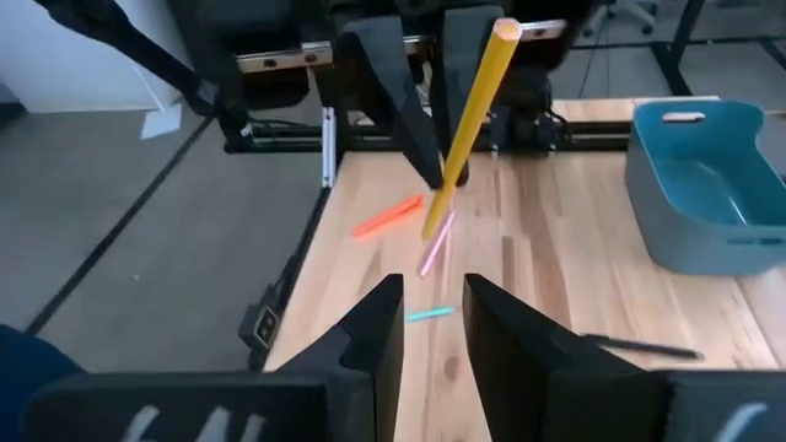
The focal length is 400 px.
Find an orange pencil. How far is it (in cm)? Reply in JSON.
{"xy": [410, 206], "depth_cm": 70.7}
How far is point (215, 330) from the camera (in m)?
1.55
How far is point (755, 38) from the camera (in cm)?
260.5
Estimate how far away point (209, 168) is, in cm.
231.8
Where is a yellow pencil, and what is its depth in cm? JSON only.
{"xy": [506, 32], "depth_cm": 8.9}
